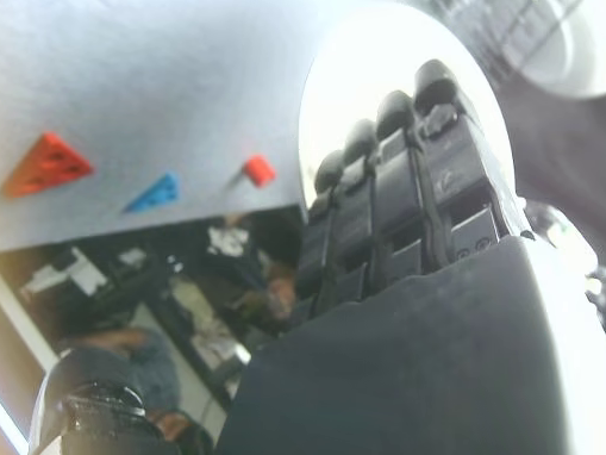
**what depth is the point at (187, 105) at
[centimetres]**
30.2 centimeters.

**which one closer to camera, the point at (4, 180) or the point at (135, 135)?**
The point at (4, 180).

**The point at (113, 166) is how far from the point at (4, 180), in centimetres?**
7.2 centimeters.

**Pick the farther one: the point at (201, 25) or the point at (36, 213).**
The point at (36, 213).

